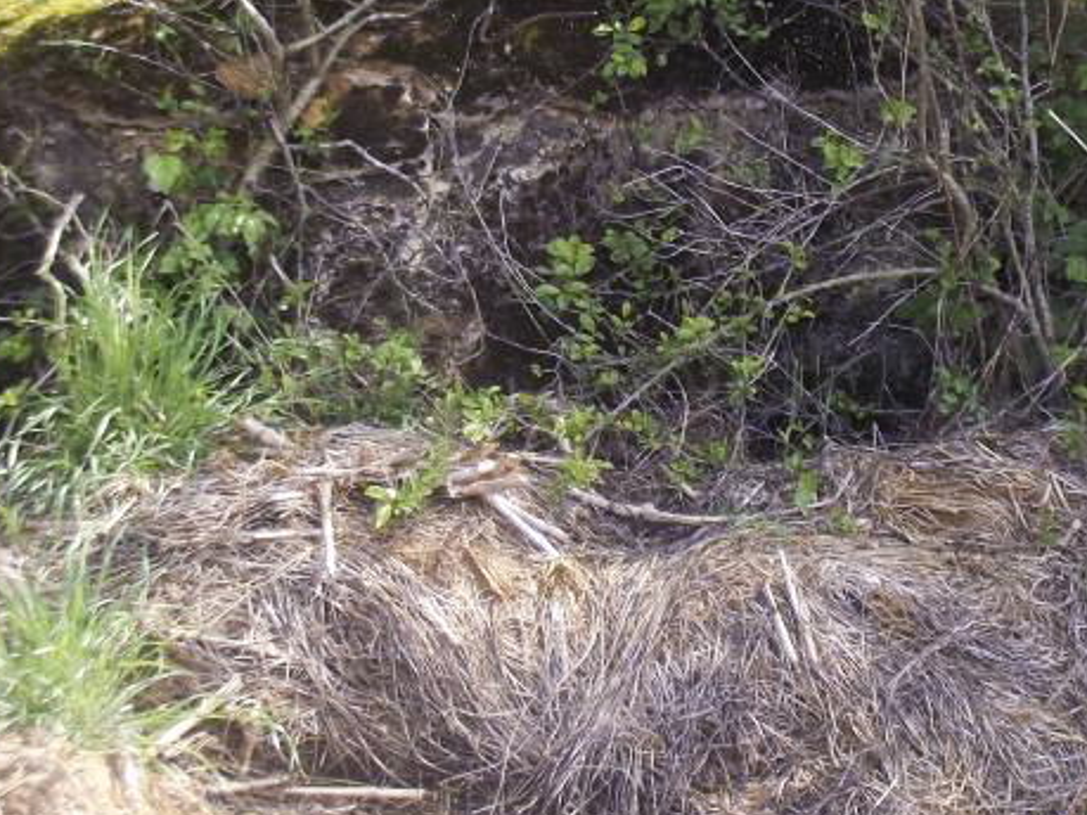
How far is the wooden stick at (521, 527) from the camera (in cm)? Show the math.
Endpoints: (492, 492), (560, 557)
True size ~ 22.7 cm
Apparent size = sqrt((560 - 492)**2 + (557 - 492)**2) = 94 px
Focal length ~ 1680 px
Distance = focal length * true size / apparent size = 1680 * 22.7 / 94 = 405.7 cm
